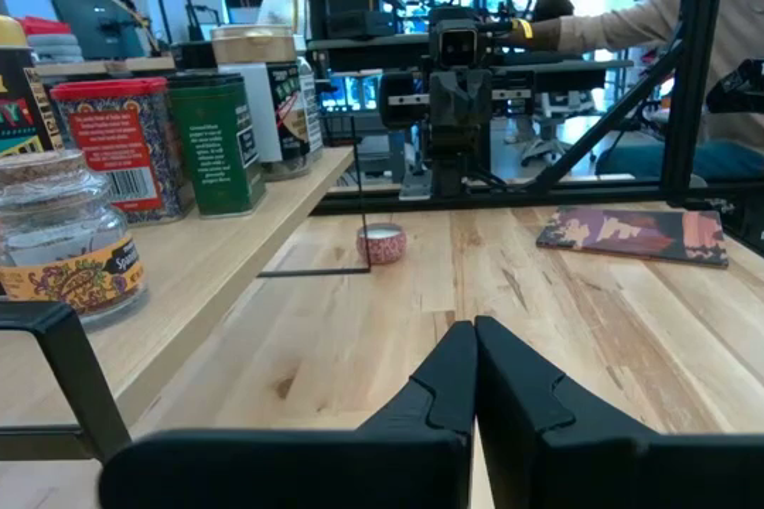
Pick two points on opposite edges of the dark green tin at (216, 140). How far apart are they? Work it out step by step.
Real size ≈ 7.9 cm
Opposite edges: (202, 73), (232, 213)
Size in the image = √((232 − 202)² + (213 − 73)²) = 143 px
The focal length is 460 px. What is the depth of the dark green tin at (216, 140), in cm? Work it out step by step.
Depth = focal length × real size ÷ size in the image = 460 × 7.9 ÷ 143 = 25.4 cm
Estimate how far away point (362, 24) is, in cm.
110.3
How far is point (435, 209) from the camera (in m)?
0.753
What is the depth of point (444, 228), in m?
0.672
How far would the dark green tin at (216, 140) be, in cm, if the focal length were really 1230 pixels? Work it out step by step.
Depth = focal length × real size ÷ size in the image = 1230 × 7.9 ÷ 143 = 68.0 cm
